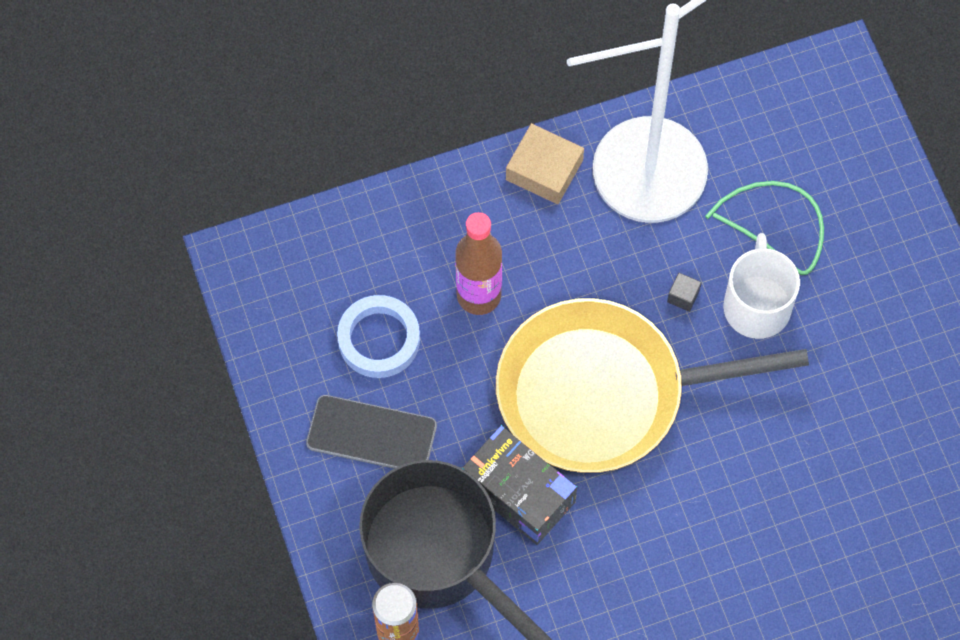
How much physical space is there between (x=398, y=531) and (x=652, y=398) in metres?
0.38

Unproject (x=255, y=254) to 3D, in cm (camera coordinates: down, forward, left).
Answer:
(-8.8, 325.5, 30.2)

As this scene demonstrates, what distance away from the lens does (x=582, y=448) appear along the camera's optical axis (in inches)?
123.88

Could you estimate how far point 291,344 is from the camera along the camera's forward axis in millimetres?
3206

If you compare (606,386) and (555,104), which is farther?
(555,104)

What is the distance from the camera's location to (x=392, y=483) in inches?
121.04

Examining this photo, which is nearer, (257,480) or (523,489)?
(523,489)

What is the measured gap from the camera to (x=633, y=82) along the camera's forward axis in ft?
14.41

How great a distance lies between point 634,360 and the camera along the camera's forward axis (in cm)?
319.2

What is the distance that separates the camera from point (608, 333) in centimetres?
320.6

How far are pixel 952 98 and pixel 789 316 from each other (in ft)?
4.35

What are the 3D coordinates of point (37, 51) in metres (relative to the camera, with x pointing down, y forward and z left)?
(-0.491, 4.419, 0.809)

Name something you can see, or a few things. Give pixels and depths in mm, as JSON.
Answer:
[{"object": "box", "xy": [521, 485], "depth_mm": 3062}, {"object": "mug", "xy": [761, 292], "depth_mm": 3227}]

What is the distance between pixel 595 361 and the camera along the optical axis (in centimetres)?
319.1

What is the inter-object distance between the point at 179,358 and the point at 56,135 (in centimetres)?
49.3

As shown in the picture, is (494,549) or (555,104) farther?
(555,104)

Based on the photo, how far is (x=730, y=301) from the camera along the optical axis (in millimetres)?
3163

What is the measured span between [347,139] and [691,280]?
1.29m
